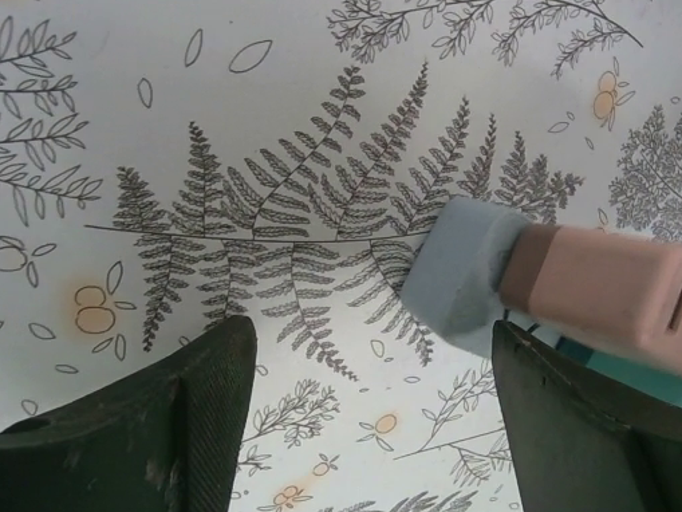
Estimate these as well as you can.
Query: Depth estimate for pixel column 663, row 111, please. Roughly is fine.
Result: 20 cm
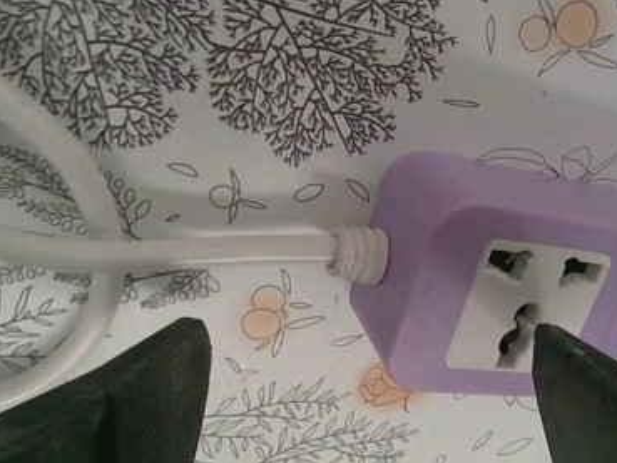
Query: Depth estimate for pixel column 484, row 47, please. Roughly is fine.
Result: 15 cm
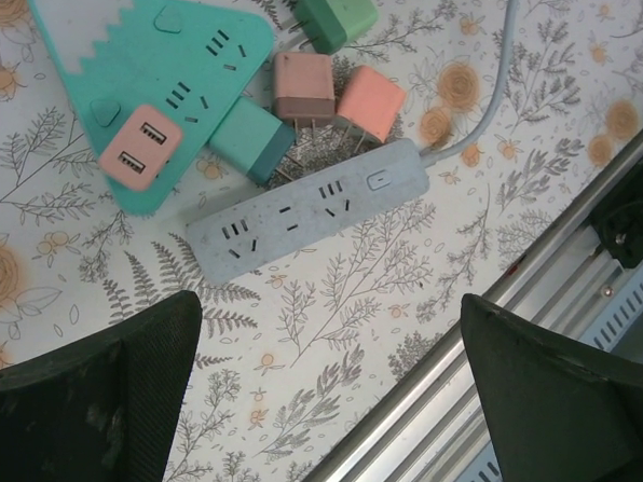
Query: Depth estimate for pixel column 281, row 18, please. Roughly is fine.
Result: 31 cm
